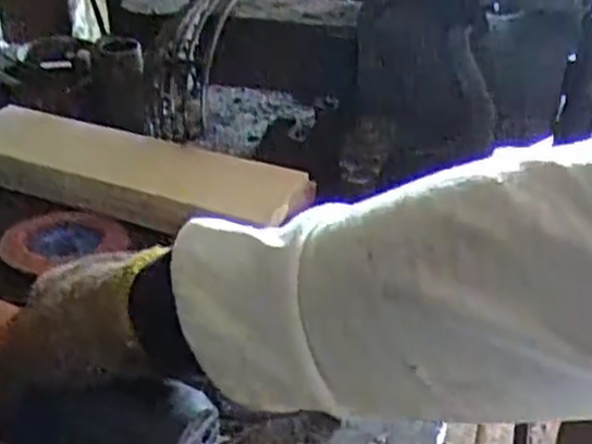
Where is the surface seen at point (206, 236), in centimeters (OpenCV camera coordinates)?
(-4.1, 0.7, 37.4)

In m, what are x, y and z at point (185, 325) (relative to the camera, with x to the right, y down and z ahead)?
(-0.050, 0.047, 0.372)

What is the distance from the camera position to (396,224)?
1.075ft

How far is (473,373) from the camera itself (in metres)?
0.31

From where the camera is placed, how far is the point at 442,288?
12.10 inches

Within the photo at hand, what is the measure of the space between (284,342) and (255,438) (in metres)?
0.15

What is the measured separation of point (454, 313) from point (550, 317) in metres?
0.04

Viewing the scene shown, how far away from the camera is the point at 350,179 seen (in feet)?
2.15

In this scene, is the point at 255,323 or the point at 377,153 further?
the point at 377,153

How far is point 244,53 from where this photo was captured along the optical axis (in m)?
0.73

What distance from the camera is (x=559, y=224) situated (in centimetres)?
28.5

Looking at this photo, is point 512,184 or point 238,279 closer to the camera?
point 512,184

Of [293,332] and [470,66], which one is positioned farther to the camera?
[470,66]

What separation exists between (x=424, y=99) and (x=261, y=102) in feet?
0.65

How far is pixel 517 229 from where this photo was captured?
29.4 centimetres

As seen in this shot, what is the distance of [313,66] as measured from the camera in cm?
70.4

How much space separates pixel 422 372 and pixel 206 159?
377mm

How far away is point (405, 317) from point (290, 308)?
0.184 feet

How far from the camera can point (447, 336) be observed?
12.21 inches

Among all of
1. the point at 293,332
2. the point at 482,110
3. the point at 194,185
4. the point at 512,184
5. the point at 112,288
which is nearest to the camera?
the point at 512,184

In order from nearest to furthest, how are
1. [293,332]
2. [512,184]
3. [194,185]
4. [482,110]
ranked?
[512,184] < [293,332] < [194,185] < [482,110]

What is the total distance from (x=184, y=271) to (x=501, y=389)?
0.15 meters

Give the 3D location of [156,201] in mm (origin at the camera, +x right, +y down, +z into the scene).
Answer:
(-110, -16, 646)
